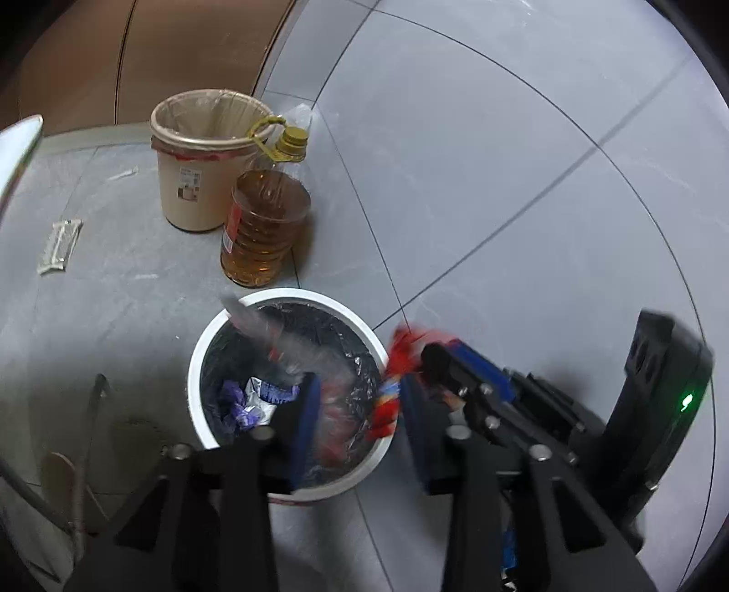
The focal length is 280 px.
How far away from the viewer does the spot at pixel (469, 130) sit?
9.8 inches.

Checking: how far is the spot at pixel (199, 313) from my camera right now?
20.2 inches.

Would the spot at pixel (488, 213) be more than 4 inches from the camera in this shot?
Yes.

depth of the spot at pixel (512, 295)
9.2 inches.

